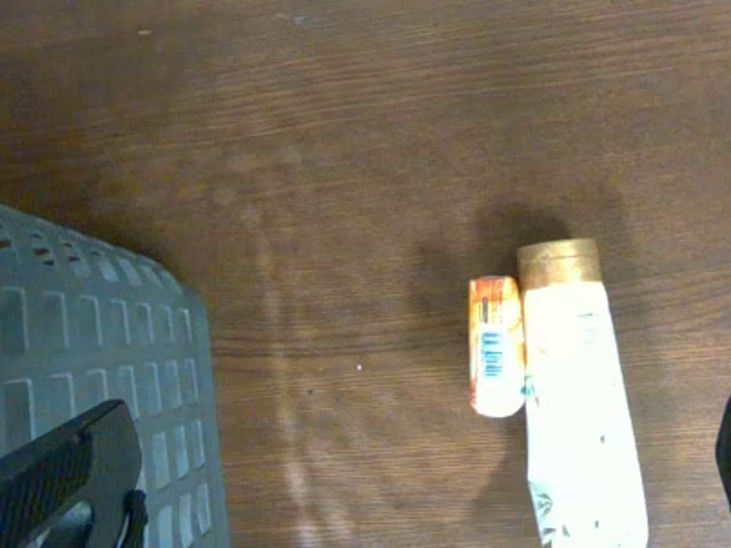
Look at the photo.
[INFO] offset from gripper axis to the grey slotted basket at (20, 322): 6.2 inches left, 2.4 inches down
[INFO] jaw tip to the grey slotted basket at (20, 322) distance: 8.0 inches
